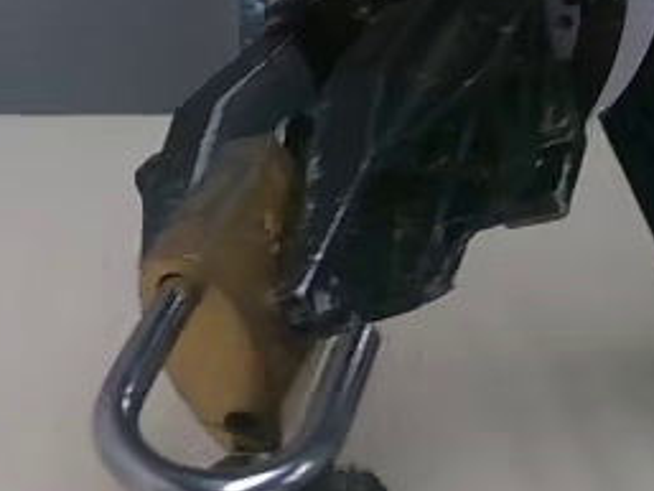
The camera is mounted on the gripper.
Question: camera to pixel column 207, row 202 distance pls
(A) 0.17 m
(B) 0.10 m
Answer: B

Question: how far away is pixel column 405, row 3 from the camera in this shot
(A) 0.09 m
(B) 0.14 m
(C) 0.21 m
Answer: B

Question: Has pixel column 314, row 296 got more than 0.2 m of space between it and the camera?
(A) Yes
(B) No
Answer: B

